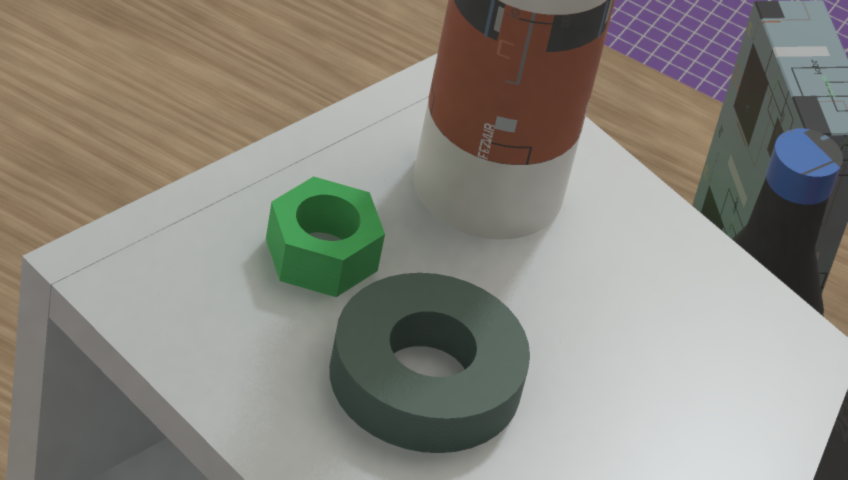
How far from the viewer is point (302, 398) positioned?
103.6 centimetres

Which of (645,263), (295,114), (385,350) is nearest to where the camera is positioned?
(385,350)

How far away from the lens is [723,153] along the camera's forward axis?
1.431 meters

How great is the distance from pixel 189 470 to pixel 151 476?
16 mm

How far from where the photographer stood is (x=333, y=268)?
106.3cm

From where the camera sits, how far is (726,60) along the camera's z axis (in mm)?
2948

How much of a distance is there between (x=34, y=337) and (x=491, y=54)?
20.4 centimetres

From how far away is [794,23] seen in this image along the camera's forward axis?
1375mm

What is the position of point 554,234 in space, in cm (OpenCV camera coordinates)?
(5.1, -0.2, 111.5)

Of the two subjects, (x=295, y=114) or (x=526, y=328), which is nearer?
(x=526, y=328)

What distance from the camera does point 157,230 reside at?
1.084 m

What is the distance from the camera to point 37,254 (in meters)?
1.066

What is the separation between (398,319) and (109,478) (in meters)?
0.183

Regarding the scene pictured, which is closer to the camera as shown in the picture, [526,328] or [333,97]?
[526,328]

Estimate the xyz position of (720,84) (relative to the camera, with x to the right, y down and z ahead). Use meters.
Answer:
(0.301, -0.158, 2.920)

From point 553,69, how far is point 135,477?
259 mm

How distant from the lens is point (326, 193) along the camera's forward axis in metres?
1.083

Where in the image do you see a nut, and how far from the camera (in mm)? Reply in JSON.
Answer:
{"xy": [328, 217], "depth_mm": 1091}
